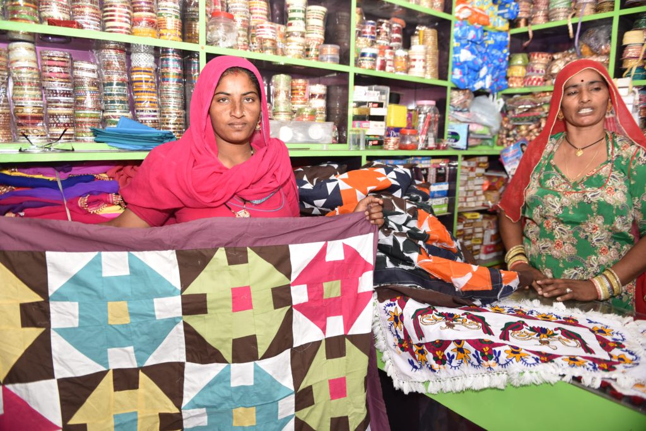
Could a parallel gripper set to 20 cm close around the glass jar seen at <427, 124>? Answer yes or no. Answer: yes
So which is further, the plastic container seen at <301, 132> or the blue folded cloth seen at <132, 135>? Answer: plastic container
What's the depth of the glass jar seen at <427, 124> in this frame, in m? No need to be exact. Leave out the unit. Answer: 2.09
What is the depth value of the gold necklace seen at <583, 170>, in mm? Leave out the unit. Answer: 1523
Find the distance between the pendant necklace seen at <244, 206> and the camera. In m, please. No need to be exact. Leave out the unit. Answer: 1.33
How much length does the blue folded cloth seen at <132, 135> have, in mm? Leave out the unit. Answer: 221
